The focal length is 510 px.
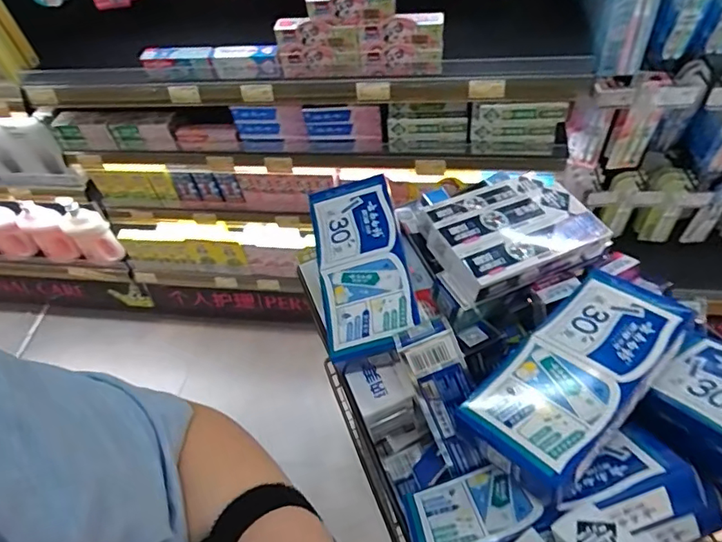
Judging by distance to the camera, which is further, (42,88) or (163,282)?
(163,282)

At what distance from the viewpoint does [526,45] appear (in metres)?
1.146

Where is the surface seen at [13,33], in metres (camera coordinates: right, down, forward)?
(-0.765, -0.523, 1.118)

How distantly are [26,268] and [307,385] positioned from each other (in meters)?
1.054

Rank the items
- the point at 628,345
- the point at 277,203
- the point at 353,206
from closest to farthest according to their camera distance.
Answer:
the point at 628,345
the point at 353,206
the point at 277,203

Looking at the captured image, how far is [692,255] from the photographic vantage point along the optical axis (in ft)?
5.065

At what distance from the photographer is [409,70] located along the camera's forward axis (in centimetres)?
101.5

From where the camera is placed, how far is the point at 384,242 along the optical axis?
1.976ft

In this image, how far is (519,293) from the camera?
60.9cm

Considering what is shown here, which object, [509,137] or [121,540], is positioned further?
[509,137]

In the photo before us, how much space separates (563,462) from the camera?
0.404m

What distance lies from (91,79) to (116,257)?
67.6 centimetres

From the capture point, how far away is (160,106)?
1.154 meters

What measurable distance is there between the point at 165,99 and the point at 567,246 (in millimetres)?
944

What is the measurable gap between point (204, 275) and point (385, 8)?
3.310 ft

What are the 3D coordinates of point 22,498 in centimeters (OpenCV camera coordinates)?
(-12.1, 8.1, 18.1)

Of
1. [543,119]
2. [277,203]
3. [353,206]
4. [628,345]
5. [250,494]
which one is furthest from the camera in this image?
[277,203]

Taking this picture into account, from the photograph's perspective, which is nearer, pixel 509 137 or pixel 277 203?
pixel 509 137

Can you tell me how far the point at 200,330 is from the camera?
1.863 metres

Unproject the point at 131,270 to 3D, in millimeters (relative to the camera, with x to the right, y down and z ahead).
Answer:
(-759, -1, 1675)

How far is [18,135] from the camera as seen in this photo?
128.8 cm

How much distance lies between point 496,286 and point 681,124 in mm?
1029

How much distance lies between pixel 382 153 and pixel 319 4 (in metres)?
0.343
